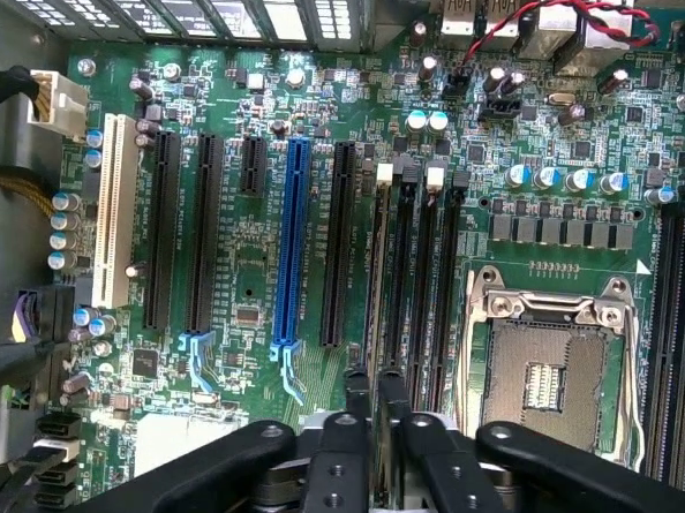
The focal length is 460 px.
### What depth would a depth sensor at the camera report for the motherboard at (x=257, y=206)?
Relative to the camera, the motherboard at (x=257, y=206) sits at a depth of 8.2 in.

### What's the range from the camera to the spot at (x=374, y=194)?
The camera's distance to the spot at (x=374, y=194) comes out to 8.1 in.

### What depth would a depth sensor at the camera report for the spot at (x=552, y=357)?
The distance from the camera to the spot at (x=552, y=357) is 7.8 in.

### camera to the spot at (x=667, y=455) distance pls
The spot at (x=667, y=455) has a depth from the camera of 7.7 in.

### Estimate the distance between the camera and the spot at (x=360, y=226).
The image puts the spot at (x=360, y=226) at a depth of 8.1 in.

### Can you tell how far the spot at (x=495, y=65) is from the camera?
From where the picture was taken, the spot at (x=495, y=65) is about 7.9 in away.

